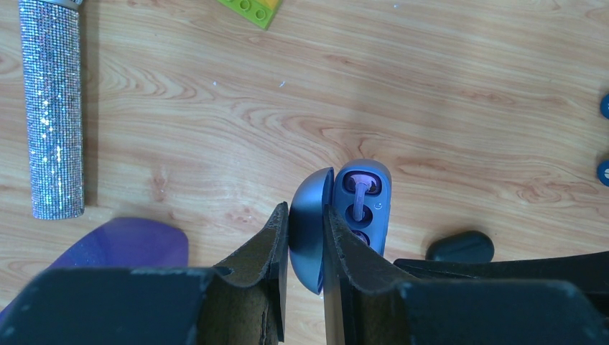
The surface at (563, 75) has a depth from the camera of 29.3 cm.
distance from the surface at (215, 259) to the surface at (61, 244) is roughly 16.3 cm
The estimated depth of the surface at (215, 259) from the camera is 32.4 cm.
